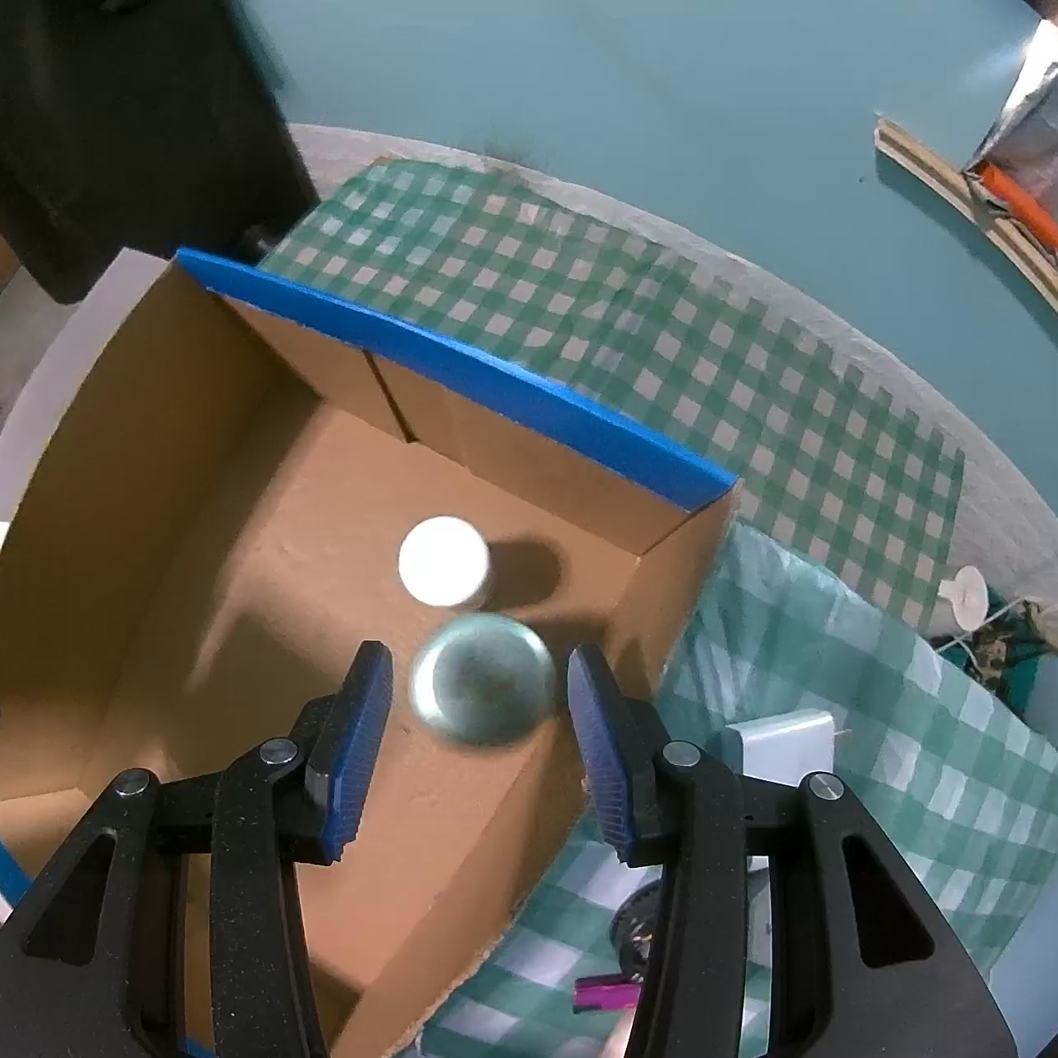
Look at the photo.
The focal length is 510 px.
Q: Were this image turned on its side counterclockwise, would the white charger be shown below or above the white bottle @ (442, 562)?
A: Above
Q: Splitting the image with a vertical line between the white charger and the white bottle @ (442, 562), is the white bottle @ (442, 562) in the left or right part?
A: Left
